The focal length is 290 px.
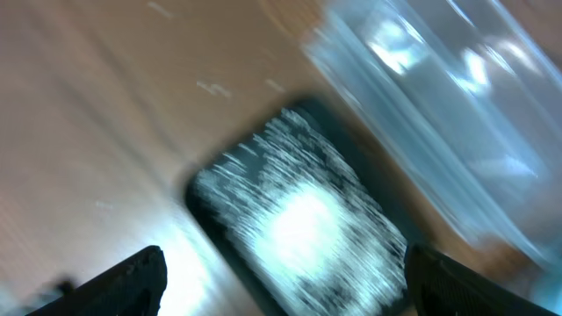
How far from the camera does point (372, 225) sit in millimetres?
348

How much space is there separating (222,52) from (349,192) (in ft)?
0.78

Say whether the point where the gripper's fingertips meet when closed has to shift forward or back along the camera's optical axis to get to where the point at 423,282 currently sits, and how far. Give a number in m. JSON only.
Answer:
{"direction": "back", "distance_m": 0.017}

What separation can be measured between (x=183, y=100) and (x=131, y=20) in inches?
4.83

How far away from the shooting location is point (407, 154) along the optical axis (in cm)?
35.0

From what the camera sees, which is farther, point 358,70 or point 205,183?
point 205,183

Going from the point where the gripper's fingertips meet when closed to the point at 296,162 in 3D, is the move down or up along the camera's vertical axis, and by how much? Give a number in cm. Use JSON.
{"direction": "up", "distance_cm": 2.8}

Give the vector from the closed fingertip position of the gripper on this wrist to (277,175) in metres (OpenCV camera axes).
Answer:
(-0.005, -0.012, 0.252)

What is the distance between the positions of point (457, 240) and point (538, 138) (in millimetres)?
174

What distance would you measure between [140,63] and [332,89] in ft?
0.80

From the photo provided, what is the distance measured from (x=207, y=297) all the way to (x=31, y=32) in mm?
392

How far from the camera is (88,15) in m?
0.35

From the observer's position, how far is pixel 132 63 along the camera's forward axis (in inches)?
13.90

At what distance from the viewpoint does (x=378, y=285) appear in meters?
0.34

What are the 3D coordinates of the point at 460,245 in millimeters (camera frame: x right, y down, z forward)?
(222, 108, 353)

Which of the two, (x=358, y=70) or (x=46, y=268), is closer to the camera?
(x=358, y=70)

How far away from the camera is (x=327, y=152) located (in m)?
0.35

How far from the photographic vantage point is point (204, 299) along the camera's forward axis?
1.106 ft

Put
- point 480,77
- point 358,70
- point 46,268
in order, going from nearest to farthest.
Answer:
point 358,70 < point 46,268 < point 480,77

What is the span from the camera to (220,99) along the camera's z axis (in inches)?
13.95

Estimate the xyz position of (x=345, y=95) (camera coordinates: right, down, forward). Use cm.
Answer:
(7.8, -7.9, 35.7)

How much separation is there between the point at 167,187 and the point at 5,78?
23.9 cm

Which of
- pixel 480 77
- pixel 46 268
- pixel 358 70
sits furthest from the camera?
pixel 480 77

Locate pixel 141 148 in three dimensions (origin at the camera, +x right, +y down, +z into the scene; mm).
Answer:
(-172, -12, 347)

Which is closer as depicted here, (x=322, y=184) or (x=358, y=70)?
(x=358, y=70)

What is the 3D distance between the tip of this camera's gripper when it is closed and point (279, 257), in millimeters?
261

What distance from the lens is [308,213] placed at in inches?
13.63
